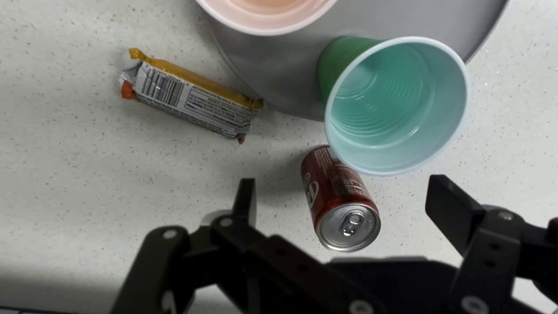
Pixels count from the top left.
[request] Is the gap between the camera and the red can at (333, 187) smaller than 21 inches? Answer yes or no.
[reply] yes
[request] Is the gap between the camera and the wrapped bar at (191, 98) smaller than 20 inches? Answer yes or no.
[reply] yes
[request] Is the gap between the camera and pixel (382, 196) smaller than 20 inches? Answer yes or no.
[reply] yes
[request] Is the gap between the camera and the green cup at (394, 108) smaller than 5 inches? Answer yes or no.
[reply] no
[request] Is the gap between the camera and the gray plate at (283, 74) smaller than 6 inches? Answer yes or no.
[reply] no
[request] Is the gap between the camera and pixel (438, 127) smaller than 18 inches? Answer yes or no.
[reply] yes
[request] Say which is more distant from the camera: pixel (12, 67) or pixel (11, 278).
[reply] pixel (11, 278)
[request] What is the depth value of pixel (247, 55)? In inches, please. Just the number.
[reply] 11
